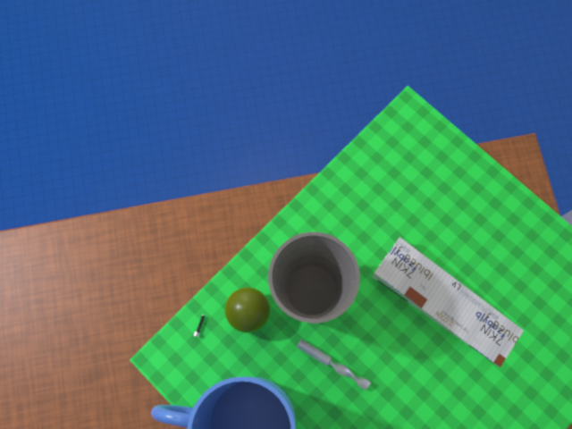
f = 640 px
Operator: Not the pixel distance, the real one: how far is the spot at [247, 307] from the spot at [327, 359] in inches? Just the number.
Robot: 3
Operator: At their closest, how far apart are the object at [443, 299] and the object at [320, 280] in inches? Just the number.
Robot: 1
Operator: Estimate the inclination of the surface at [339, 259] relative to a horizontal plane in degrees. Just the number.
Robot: 83
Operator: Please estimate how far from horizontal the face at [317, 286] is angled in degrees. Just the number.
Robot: 0
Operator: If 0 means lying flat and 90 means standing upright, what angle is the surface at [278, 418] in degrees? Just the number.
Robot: 0
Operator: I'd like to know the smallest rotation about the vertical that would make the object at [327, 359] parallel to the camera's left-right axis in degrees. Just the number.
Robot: 32
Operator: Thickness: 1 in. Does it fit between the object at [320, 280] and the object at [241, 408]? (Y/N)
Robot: Y
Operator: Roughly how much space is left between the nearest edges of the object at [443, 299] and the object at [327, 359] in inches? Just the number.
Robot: 3
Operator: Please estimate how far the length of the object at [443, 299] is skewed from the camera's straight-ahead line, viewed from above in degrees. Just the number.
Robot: 51
